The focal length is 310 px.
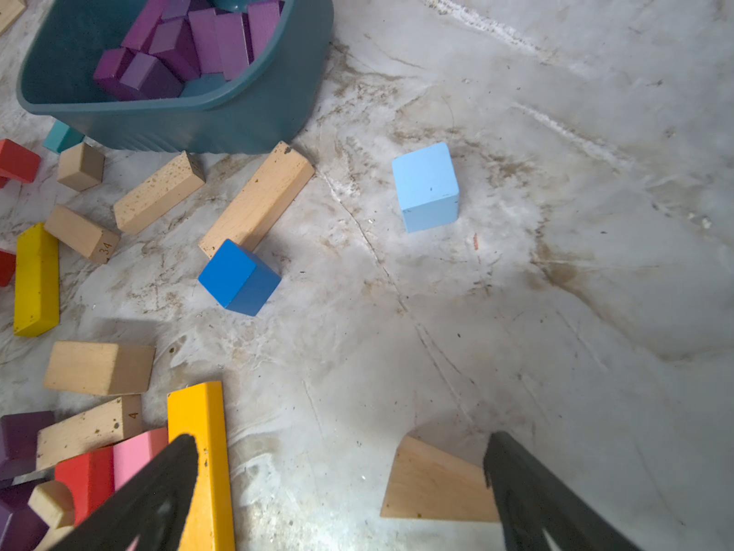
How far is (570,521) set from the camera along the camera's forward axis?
66 millimetres

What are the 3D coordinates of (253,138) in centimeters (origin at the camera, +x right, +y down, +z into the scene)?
(-7.8, -8.7, 20.4)

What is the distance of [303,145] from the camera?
0.220 metres

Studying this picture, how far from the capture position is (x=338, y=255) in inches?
7.55

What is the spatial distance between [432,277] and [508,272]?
3.8 cm

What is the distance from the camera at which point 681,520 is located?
13.1 centimetres

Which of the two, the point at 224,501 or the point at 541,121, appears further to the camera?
the point at 541,121

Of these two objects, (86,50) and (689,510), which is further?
(86,50)

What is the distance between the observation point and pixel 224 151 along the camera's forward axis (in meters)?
0.228

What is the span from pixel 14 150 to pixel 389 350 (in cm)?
40.7

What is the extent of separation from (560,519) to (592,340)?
10.7 centimetres

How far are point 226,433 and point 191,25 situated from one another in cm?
29.6

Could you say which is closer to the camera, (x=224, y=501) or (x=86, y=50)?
(x=224, y=501)

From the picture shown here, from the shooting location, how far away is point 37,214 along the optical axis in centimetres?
27.7

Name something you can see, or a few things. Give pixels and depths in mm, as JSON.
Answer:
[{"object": "wooden wedge", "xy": [433, 481], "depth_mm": 126}]

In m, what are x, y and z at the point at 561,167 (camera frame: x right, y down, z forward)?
(0.104, -0.055, 0.175)

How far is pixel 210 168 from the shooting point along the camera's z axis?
0.775 ft

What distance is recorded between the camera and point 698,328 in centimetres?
14.5
